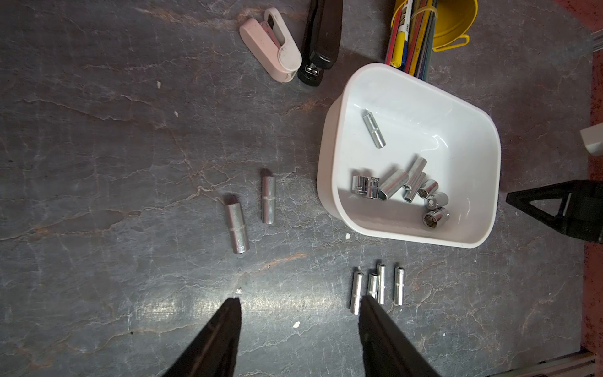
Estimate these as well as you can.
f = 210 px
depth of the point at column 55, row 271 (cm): 18
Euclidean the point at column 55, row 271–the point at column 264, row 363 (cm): 21
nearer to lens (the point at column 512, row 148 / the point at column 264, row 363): point at column 264, row 363
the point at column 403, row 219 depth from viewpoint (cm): 30
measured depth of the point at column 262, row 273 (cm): 24
